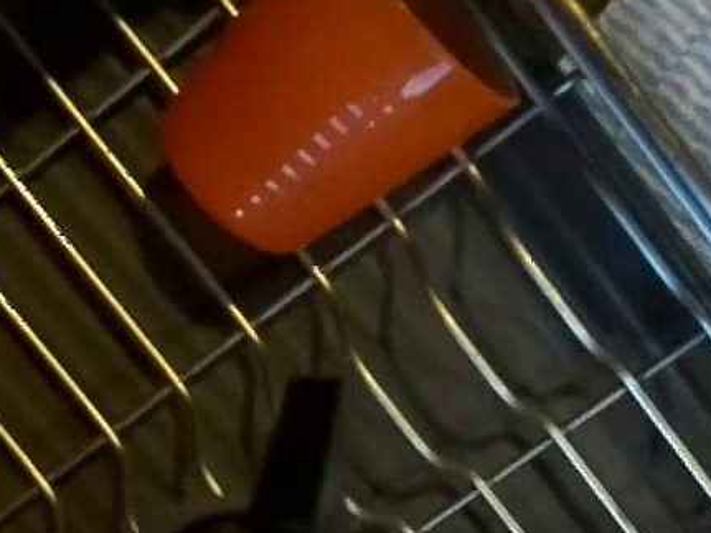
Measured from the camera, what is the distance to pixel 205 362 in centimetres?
41.1

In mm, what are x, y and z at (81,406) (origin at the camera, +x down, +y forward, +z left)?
(48, 416, 92)

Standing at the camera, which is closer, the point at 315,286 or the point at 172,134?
the point at 172,134

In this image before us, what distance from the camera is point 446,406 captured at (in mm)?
406

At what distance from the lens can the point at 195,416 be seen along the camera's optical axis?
41.6 centimetres

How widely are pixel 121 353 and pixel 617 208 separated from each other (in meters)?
0.173

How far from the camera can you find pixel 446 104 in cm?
32.0

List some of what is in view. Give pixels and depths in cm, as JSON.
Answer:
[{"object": "orange cup", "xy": [339, 84], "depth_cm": 31.8}]

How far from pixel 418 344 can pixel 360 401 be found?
0.028 metres

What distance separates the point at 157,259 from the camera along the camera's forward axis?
0.409 metres

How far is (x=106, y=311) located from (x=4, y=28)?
3.80 inches

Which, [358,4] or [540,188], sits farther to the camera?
[540,188]

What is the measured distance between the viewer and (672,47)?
1.354 ft

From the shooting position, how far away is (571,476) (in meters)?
0.404

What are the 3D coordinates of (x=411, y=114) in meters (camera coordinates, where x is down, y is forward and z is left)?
(-0.040, 0.321, -0.015)

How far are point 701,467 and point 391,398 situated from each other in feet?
0.350

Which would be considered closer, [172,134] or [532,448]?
[172,134]

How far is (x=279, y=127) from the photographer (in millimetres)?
327
